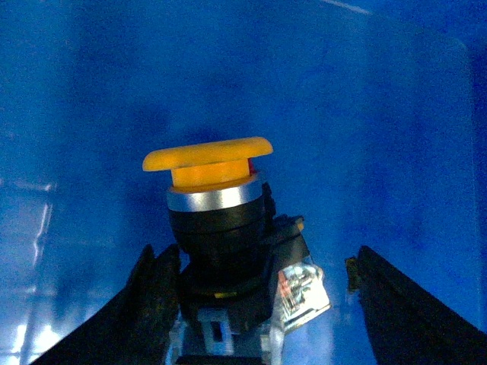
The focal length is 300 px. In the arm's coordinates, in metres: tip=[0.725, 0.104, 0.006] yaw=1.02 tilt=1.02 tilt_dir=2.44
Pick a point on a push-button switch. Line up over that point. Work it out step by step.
Push-button switch: at (217, 220)
Where the gripper would land: (266, 254)
Gap right in the picture ≈ -0.019 m
Gap up in the picture ≈ 0.006 m
Picture right, in the arm's axes = (cos(yaw), sin(yaw)) = (cos(1.02), sin(1.02)) = (0.523, 0.852)
Picture up, in the arm's axes = (-sin(yaw), cos(yaw)) = (-0.852, 0.523)
Move = gap right × picture right + gap up × picture up = -0.019 × (0.523, 0.852) + 0.006 × (-0.852, 0.523) = (-0.015, -0.013) m
Target = tip + move = (0.725, 0.104) + (-0.015, -0.013) = (0.710, 0.091) m
Length of the move = √((-0.015)² + (-0.013)²) = 0.01985 m
Lined up to begin with (within 0.02 m)? 0.01985 < 0.02, so yes
